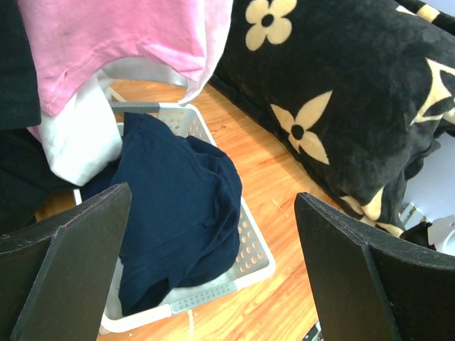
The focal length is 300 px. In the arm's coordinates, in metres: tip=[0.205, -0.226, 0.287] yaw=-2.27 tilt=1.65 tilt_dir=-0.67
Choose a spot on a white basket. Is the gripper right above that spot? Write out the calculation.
White basket: pixel (252, 258)
Spot straight below the gripper: (136, 313)
Error right in the image ≈ 0.142 m
Error up in the image ≈ 0.097 m
Image right, in the arm's axes = (cos(yaw), sin(yaw)) = (cos(-2.27), sin(-2.27)) = (-0.644, -0.765)
Image up, in the arm's axes = (-sin(yaw), cos(yaw)) = (0.765, -0.644)
Move = error right · image right + error up · image up = 0.142 · (-0.644, -0.765) + 0.097 · (0.765, -0.644) = (-0.017, -0.171) m
Target = tip + move = (0.205, -0.226) + (-0.017, -0.171) = (0.188, -0.397) m
Distance to move = √((-0.017)² + (-0.171)²) = 0.172 m
Lined up (within 0.02 m)? 0.172 ≥ 0.02, so no
